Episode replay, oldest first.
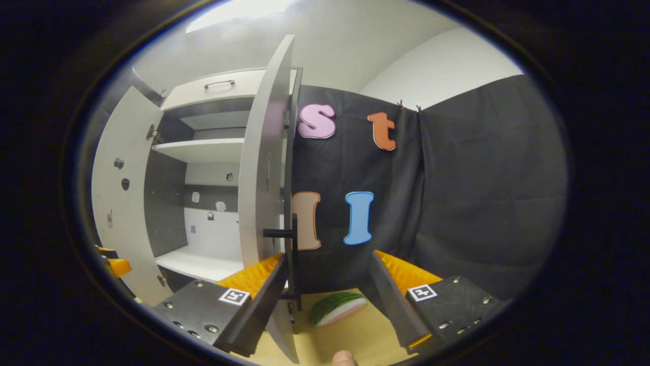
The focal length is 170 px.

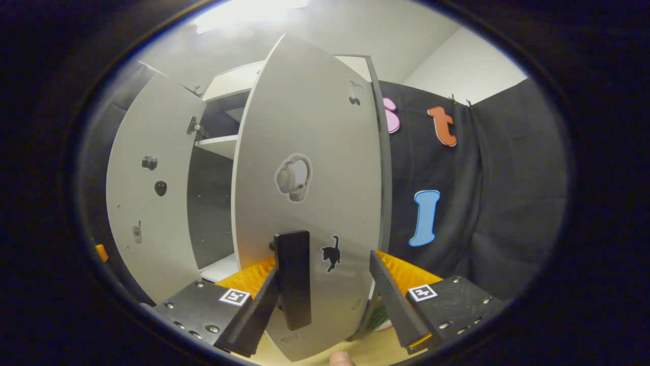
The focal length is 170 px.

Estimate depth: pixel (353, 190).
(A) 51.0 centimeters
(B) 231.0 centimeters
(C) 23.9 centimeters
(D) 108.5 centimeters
C
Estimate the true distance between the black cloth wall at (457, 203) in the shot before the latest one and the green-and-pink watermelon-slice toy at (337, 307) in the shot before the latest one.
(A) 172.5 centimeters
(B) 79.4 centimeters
B
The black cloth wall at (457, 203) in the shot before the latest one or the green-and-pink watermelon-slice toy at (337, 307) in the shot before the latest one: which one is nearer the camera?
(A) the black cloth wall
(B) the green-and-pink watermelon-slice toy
B
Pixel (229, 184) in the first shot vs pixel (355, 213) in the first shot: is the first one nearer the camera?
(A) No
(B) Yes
B
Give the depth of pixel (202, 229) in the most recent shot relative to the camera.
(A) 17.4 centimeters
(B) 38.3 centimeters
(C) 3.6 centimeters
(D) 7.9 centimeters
B
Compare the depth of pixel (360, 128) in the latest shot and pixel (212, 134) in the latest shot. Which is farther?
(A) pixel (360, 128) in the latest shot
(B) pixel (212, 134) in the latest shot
B
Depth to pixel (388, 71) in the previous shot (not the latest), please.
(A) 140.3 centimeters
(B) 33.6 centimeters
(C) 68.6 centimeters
A
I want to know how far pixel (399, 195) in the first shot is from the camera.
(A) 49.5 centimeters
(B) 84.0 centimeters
B
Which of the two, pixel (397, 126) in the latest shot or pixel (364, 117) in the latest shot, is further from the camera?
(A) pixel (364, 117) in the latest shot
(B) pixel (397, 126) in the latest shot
B
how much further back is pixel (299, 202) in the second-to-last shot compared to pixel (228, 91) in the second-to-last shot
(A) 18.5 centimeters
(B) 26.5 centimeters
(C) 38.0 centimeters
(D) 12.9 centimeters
C
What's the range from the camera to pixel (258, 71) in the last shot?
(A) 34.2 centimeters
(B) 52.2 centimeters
A
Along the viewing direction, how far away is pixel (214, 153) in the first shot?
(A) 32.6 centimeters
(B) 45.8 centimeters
B
